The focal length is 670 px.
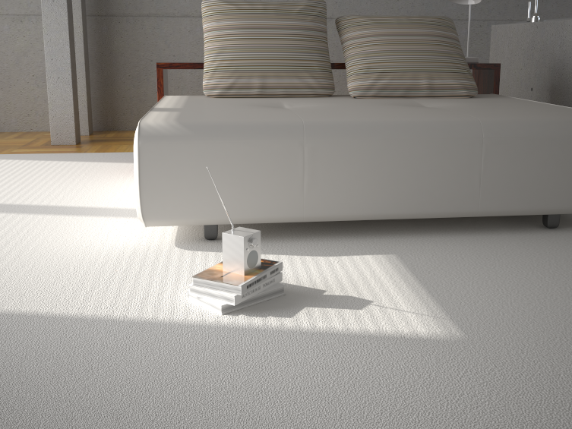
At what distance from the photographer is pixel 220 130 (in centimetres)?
273

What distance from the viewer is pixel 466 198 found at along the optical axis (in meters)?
2.89

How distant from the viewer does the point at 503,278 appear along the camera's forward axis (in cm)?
243

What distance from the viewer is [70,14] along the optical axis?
548 centimetres

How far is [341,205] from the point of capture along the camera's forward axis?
2844 millimetres

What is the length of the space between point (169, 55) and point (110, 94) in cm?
68

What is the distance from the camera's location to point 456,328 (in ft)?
6.58

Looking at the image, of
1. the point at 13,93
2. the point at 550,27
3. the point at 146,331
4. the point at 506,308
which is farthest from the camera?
the point at 13,93

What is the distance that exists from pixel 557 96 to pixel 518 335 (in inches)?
129

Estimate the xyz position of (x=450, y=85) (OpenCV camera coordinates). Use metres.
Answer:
(0.98, -0.77, 3.94)

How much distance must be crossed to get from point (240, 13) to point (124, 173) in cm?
128

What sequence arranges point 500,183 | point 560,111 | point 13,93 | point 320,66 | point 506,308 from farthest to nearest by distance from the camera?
point 13,93
point 320,66
point 560,111
point 500,183
point 506,308

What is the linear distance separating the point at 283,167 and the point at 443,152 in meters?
0.69

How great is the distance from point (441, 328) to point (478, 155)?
3.59 feet

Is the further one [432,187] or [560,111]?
[560,111]

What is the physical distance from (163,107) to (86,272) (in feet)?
3.67

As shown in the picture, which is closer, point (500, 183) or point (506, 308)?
point (506, 308)

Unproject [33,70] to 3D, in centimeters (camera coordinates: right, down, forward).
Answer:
(-239, -136, 637)

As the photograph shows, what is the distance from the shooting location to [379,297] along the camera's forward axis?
88.8 inches

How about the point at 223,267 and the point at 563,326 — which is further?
the point at 223,267

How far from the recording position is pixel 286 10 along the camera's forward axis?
161 inches

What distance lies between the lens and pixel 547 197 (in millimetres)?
2931

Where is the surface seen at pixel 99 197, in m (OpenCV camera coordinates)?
(-1.02, -0.10, 3.74)
